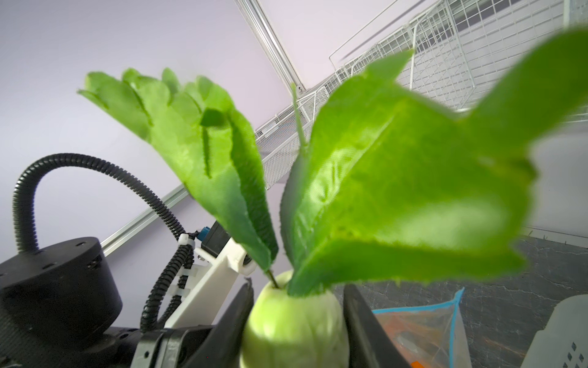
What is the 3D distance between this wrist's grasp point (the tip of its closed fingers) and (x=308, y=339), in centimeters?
2.9

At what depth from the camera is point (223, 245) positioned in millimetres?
181

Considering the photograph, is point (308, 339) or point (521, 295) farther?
point (521, 295)

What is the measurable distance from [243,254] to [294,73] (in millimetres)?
581

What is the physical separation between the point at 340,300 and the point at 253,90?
0.559 metres

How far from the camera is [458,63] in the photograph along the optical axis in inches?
12.65

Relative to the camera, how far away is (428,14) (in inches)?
11.48

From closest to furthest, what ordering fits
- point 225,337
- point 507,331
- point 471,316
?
point 225,337
point 507,331
point 471,316

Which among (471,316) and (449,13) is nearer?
(449,13)

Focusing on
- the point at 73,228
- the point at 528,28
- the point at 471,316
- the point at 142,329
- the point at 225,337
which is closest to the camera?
the point at 225,337

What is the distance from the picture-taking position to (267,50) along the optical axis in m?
0.615

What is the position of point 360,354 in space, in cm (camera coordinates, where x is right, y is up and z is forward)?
(2.1, -5.4, 6.7)

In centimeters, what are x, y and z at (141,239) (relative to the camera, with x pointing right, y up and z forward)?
(-37.4, -14.1, 49.7)

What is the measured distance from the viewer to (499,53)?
282 millimetres

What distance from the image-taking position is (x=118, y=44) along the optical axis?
466 mm

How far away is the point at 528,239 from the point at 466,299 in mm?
150

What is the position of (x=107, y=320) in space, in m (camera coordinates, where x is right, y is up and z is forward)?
(-0.145, -0.102, 0.157)

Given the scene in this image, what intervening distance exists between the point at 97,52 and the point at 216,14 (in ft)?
0.947

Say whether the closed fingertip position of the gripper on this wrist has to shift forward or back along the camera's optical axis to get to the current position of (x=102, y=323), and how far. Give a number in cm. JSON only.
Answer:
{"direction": "forward", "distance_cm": 5.9}

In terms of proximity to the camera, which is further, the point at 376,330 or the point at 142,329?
the point at 142,329

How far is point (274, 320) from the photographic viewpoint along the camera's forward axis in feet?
0.221

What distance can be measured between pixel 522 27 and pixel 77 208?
0.801m

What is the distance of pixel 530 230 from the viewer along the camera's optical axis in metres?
0.370

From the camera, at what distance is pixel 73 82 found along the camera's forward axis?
0.432 m

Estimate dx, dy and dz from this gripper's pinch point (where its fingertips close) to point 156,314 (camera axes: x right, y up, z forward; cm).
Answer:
(-10.2, -4.3, 5.6)

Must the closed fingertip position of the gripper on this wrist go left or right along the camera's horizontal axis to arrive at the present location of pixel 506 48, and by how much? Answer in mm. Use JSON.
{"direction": "right", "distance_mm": 278}

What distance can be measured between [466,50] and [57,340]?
516mm
